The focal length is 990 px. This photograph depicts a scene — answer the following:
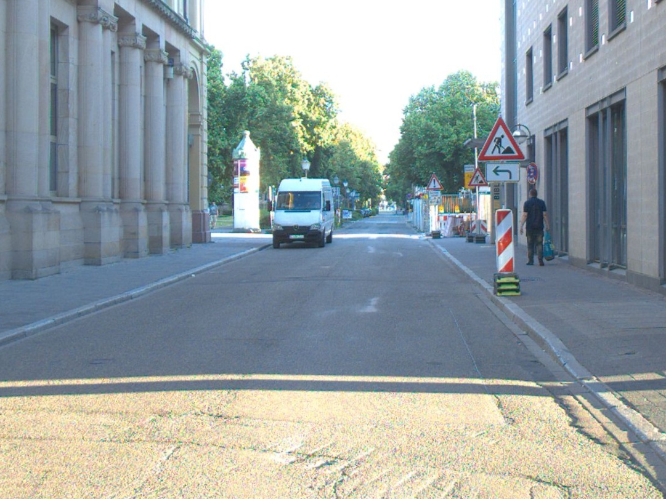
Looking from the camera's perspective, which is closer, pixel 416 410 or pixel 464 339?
pixel 416 410

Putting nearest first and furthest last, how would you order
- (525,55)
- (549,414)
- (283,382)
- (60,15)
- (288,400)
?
1. (549,414)
2. (288,400)
3. (283,382)
4. (60,15)
5. (525,55)

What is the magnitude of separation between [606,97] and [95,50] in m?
12.2

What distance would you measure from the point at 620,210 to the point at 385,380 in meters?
11.6

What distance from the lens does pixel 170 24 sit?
3160 cm

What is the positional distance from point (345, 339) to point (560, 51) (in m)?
15.7

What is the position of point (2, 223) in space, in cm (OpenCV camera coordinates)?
(-618, -48, 1919)

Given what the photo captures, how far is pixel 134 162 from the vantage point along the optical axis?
27768mm

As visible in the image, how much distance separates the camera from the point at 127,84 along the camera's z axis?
27688 millimetres

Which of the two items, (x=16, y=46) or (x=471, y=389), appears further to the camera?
(x=16, y=46)

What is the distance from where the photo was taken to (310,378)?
29.6 ft

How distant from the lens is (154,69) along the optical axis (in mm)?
30471

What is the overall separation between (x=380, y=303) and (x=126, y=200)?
538 inches

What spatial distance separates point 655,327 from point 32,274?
12.6 metres

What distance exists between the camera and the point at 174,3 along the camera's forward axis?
32.9 metres

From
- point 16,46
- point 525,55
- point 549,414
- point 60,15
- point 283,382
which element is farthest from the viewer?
point 525,55

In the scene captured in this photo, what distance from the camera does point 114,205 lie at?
88.6 feet

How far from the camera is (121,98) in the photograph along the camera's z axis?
27.8m

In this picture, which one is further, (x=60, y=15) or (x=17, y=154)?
(x=60, y=15)

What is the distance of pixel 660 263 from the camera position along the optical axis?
1563 cm

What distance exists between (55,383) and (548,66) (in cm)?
2089

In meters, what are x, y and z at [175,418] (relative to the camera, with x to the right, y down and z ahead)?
(-1.15, 1.18, 7.48)

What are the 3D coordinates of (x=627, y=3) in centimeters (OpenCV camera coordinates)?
(532, -424, 1749)
